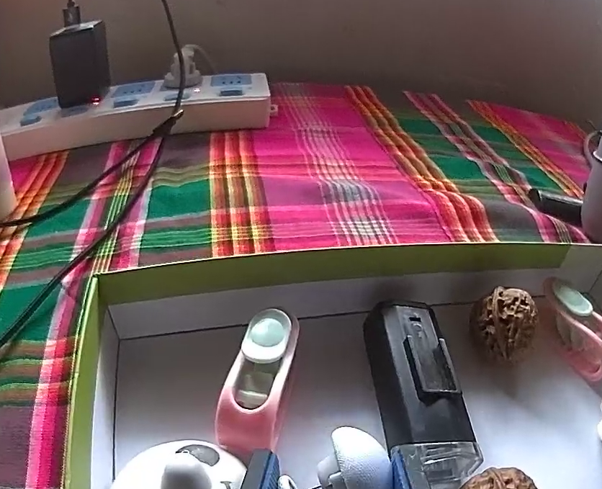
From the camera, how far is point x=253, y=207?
The camera is 24.2 centimeters from point x=253, y=207.

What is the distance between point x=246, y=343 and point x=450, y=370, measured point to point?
I'd say 6.7 centimeters.

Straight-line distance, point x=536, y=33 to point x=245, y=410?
Looks like 58.5 centimeters.

